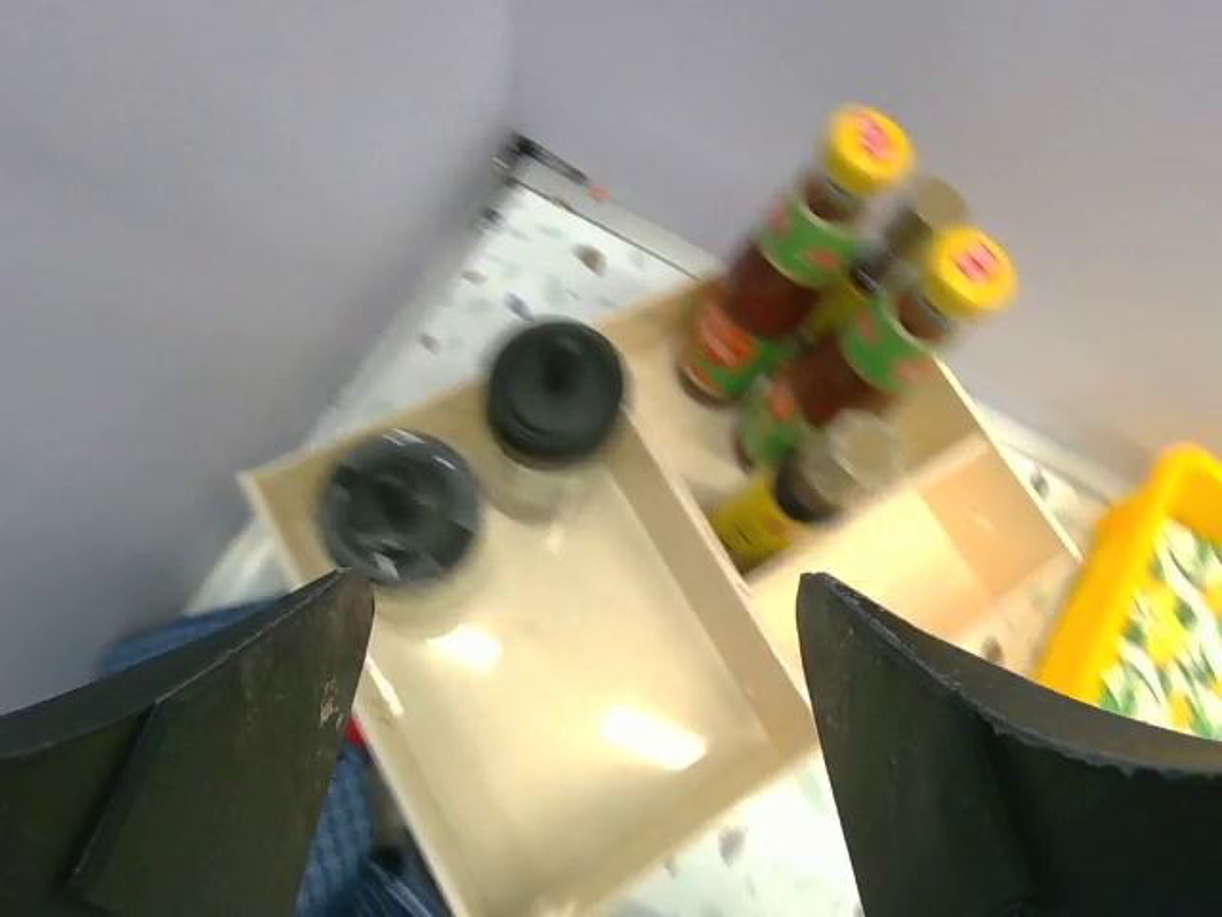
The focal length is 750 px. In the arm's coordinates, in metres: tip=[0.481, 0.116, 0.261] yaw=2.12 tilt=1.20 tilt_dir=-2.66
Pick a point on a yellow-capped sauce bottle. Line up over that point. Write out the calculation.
Yellow-capped sauce bottle: at (804, 247)
Spot straight below the gripper: (517, 679)
Error right in the picture ~ 0.102 m
Error up in the picture ~ 0.164 m
Picture right, in the arm's axes = (cos(yaw), sin(yaw)) = (cos(2.12), sin(2.12)) = (-0.522, 0.853)
Picture up, in the arm's axes = (-sin(yaw), cos(yaw)) = (-0.853, -0.522)
Move = error right * picture right + error up * picture up = 0.102 * (-0.522, 0.853) + 0.164 * (-0.853, -0.522) = (-0.193, 0.001) m
Target = tip + move = (0.481, 0.116) + (-0.193, 0.001) = (0.288, 0.117) m
Distance to move = sqrt((-0.193)**2 + 0.001**2) = 0.193 m
Lined up before moving (within 0.02 m)? 0.193 >= 0.02, so no
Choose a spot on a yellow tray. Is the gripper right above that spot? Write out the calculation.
Yellow tray: at (1180, 491)
Spot straight below the gripper: (517, 679)
Error right in the picture ~ 0.385 m
Error up in the picture ~ 0.110 m
Picture right, in the arm's axes = (cos(yaw), sin(yaw)) = (cos(2.12), sin(2.12)) = (-0.522, 0.853)
Picture up, in the arm's axes = (-sin(yaw), cos(yaw)) = (-0.853, -0.522)
Move = error right * picture right + error up * picture up = 0.385 * (-0.522, 0.853) + 0.110 * (-0.853, -0.522) = (-0.295, 0.271) m
Target = tip + move = (0.481, 0.116) + (-0.295, 0.271) = (0.186, 0.387) m
Distance to move = sqrt((-0.295)**2 + 0.271**2) = 0.401 m
Lined up (within 0.02 m)? 0.401 >= 0.02, so no
